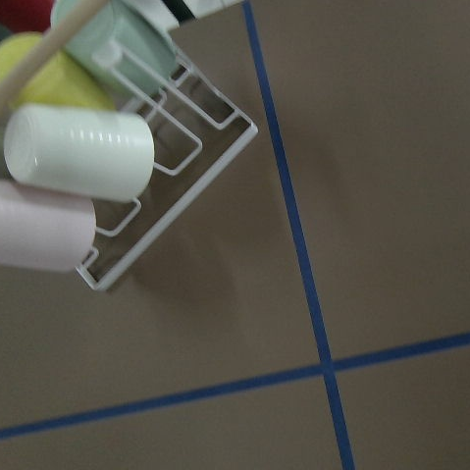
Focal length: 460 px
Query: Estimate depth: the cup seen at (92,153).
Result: 12.1 inches
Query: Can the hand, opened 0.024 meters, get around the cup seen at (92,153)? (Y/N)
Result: N
